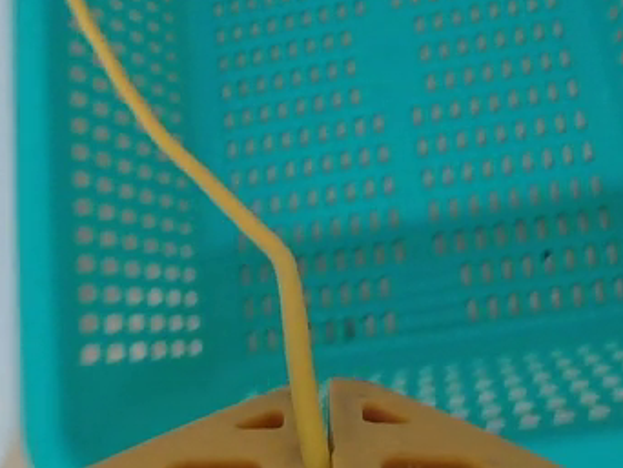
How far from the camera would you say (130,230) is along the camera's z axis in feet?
0.947

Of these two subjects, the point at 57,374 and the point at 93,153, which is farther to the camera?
the point at 93,153

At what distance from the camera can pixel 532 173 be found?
0.318m

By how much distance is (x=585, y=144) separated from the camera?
0.317 metres

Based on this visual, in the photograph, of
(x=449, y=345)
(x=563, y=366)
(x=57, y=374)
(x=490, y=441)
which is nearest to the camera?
(x=490, y=441)

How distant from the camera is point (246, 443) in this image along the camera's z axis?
0.078 meters

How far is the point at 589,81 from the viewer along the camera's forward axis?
319 mm

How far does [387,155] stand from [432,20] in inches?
2.79

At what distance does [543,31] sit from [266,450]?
0.298 meters

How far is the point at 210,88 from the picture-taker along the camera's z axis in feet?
1.152

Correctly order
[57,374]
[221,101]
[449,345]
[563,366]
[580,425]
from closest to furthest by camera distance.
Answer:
[580,425], [57,374], [563,366], [449,345], [221,101]

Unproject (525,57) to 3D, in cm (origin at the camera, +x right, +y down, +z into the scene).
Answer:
(10.0, -8.3, 32.7)

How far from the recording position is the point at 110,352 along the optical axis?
10.43 inches

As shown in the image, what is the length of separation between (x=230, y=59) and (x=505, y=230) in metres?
0.156

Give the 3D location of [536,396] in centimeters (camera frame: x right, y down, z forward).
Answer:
(7.5, 5.4, 24.5)

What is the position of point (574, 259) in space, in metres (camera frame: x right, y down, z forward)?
(0.114, 0.011, 0.310)

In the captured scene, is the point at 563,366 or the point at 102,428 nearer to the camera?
the point at 102,428

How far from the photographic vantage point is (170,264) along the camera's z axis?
0.311m

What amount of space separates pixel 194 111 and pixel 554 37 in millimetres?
176

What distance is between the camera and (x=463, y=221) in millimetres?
320

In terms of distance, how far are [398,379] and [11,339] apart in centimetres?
14.6

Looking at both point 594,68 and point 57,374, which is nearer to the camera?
point 57,374

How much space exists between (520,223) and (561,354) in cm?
6.0
